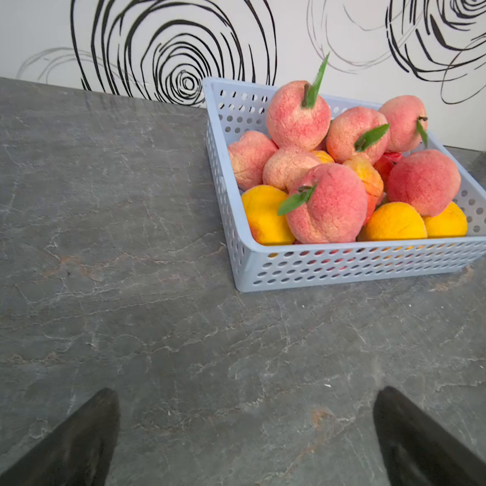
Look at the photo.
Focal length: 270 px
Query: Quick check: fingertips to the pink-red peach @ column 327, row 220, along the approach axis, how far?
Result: Around 13.7 cm
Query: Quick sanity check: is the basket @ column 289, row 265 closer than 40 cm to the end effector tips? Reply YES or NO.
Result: YES
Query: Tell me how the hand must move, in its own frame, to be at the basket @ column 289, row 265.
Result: Right: 4.0 cm / down: 3.8 cm / forward: 14.8 cm
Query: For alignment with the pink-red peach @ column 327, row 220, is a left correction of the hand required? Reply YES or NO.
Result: NO
